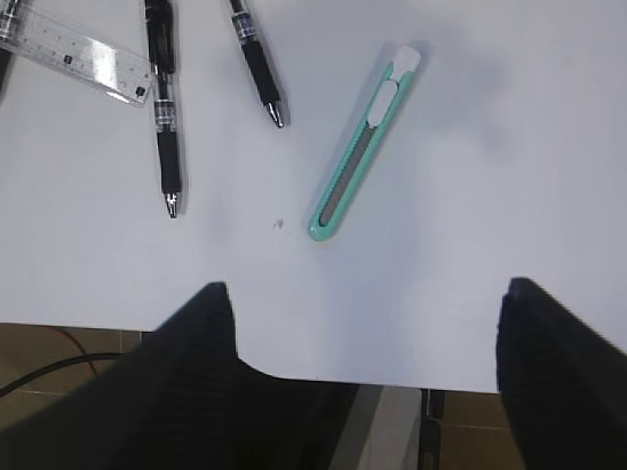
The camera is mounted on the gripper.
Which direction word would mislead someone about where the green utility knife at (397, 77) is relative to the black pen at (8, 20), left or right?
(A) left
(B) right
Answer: A
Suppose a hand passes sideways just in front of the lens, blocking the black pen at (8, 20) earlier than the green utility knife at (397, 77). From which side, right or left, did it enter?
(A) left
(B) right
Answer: A
